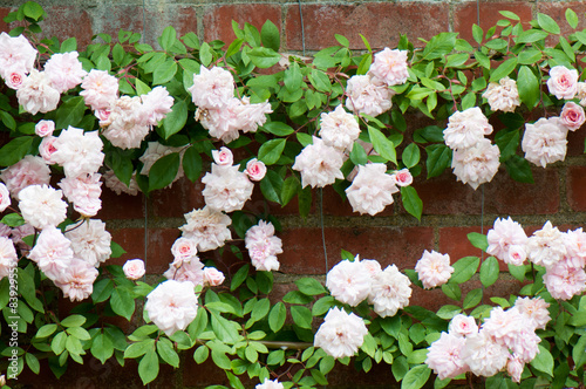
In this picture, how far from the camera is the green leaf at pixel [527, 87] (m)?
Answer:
1.189 m
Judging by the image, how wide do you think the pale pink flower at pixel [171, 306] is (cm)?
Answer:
6.5 cm
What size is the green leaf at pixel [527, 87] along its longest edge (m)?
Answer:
0.057 m
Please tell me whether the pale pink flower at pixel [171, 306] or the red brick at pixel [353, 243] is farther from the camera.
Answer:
the red brick
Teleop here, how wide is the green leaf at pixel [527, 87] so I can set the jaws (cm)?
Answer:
2.7 cm
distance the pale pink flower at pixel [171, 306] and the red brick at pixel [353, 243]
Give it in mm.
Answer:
299 mm
